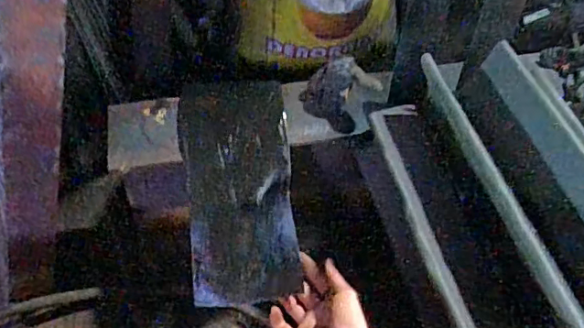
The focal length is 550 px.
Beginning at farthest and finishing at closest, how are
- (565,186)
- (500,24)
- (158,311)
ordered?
(158,311)
(500,24)
(565,186)

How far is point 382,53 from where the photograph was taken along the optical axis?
0.920m

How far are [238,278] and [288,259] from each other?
0.059 m

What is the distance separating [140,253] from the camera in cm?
74.2

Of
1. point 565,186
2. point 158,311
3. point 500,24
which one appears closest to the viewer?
point 565,186

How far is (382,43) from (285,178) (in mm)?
397

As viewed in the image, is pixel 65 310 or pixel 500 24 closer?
pixel 500 24

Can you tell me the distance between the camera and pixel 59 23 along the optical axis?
416mm

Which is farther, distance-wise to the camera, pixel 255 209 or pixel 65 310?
pixel 65 310

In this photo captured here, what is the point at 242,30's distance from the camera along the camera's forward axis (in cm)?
95.0

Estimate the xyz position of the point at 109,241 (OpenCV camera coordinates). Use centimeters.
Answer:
(-24.5, 10.4, 73.8)

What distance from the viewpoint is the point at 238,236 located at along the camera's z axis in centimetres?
61.4

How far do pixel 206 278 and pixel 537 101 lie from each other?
1.269ft

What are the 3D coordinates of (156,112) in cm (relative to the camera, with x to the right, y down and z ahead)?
(-16.3, -6.3, 66.4)

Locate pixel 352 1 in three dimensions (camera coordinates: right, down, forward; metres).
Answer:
(0.093, -0.247, 0.836)

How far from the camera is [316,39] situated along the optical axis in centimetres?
89.3

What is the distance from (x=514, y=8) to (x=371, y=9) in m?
0.341

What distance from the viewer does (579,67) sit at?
0.707m

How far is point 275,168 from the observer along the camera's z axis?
0.630 meters

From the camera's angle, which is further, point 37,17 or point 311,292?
point 311,292

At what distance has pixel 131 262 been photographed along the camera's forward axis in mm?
739

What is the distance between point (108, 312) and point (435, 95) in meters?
0.489

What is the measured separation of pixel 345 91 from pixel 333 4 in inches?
8.55
